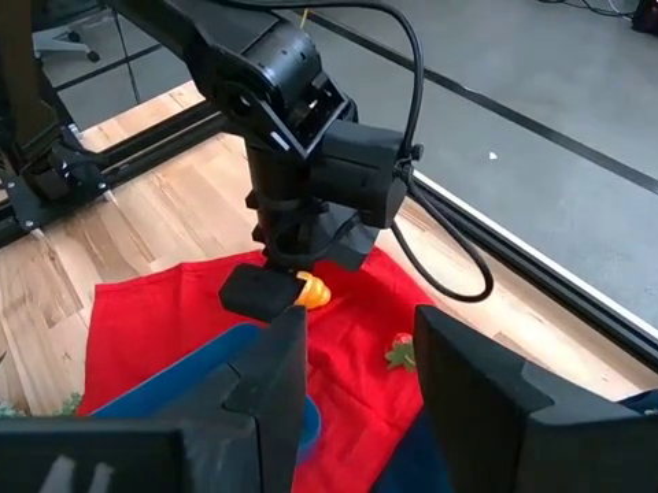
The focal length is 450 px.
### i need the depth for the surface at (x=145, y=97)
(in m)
2.415 meters

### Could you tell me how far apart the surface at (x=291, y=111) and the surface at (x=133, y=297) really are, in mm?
350 millimeters

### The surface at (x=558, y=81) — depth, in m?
2.252 meters

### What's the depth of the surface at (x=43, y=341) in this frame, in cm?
50.0 centimeters

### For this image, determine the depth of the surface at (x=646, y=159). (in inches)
72.6 inches

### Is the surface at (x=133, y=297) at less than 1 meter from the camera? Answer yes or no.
yes

